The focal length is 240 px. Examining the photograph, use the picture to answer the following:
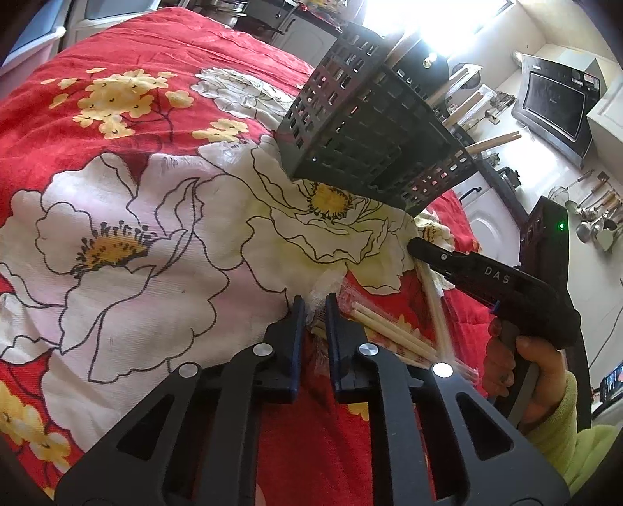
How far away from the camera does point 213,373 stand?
6.8 cm

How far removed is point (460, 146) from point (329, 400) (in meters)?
0.218

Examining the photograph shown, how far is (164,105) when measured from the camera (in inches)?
5.18

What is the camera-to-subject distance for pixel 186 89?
14.7 centimetres

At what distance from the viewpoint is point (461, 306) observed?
244 millimetres

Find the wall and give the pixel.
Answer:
[552,163]

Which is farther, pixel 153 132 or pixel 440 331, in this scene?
pixel 440 331

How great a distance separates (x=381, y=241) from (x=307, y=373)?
122 mm

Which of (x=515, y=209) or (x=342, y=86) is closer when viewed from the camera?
(x=342, y=86)

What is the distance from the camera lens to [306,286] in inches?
5.05

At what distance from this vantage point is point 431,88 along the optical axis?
0.183 metres

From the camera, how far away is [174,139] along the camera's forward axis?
0.122m

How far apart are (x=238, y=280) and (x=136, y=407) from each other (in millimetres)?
73

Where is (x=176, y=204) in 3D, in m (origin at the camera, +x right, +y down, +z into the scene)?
(-0.064, -0.021, 0.101)

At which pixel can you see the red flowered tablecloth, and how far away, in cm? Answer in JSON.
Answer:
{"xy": [135, 203], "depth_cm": 8.6}

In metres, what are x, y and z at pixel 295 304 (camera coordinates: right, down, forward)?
(-0.007, 0.027, 0.114)

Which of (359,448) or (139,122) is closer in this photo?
(359,448)

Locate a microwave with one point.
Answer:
(557,101)

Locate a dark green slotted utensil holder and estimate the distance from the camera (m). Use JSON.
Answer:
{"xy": [374, 140], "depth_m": 0.155}

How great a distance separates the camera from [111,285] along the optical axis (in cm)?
6.9

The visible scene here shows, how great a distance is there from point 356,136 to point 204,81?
0.151 m
